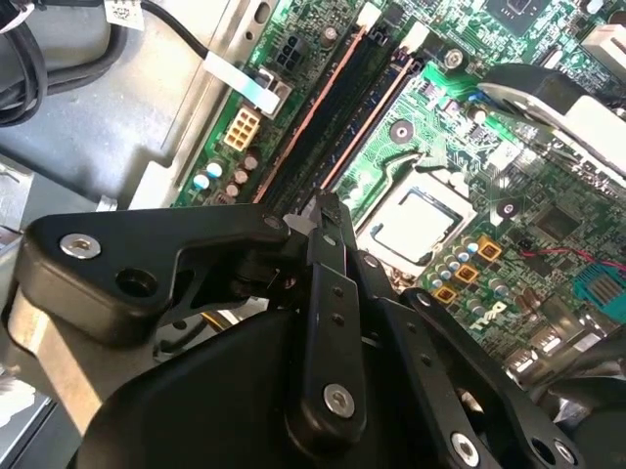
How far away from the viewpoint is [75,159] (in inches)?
8.70

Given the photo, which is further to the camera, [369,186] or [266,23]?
[369,186]

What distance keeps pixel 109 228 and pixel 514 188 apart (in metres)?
0.20

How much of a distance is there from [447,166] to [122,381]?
18.1 centimetres

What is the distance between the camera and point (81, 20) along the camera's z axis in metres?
0.19

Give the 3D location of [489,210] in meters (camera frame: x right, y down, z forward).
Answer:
(0.098, -0.013, 0.213)

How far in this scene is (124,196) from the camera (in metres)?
0.23

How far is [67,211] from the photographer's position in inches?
8.36

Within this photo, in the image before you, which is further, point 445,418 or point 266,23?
point 266,23

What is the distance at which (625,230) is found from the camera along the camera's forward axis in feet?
0.71

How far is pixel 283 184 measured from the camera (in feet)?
0.65

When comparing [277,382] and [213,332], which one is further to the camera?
[213,332]

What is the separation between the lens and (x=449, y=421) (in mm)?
68

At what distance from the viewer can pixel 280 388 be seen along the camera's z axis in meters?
0.07

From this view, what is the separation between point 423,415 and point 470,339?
4.7 centimetres

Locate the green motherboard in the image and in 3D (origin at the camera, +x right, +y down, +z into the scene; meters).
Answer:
[460,117], at (0.073, -0.057, 0.189)

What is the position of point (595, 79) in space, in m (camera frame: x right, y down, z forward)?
(0.132, -0.072, 0.178)
